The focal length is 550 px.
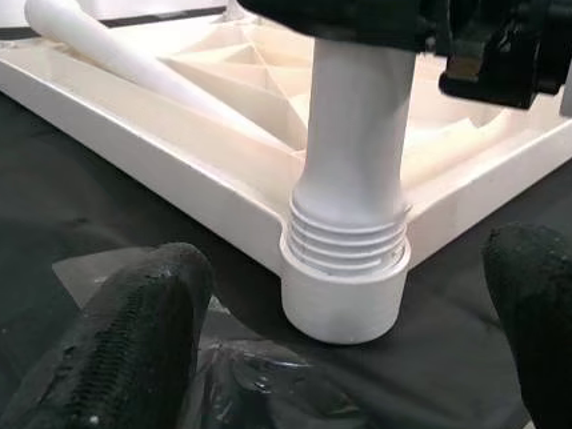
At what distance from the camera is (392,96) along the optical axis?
20.0cm

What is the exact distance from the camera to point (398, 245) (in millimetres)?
241

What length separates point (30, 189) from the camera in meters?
0.374

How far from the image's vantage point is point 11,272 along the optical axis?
297 millimetres

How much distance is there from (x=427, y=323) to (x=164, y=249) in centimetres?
19.9

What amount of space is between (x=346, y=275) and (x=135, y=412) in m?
0.176

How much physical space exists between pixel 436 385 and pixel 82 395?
0.665ft

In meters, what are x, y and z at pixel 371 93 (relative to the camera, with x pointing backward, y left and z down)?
(-0.197, -0.031, -0.044)

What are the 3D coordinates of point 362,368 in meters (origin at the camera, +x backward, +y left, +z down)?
(-0.243, -0.034, 0.069)

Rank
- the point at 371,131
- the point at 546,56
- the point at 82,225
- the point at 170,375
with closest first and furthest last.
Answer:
the point at 170,375
the point at 546,56
the point at 371,131
the point at 82,225

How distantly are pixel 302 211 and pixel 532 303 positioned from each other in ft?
0.521

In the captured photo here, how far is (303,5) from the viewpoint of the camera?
179 millimetres

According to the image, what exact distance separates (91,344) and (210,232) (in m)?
0.252

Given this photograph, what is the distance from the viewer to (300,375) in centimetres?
23.9

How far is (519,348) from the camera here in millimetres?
85

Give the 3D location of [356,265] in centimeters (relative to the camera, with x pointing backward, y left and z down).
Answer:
(-23.4, -3.1, 2.2)

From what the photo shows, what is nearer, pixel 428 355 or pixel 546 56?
pixel 546 56

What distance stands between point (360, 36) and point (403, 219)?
9.3cm

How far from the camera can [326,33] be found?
7.17 inches

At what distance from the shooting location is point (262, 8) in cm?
19.1

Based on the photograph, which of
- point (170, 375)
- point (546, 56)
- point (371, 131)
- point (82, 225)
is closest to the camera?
point (170, 375)

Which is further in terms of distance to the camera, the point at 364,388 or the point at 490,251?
the point at 364,388

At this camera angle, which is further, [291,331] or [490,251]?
[291,331]
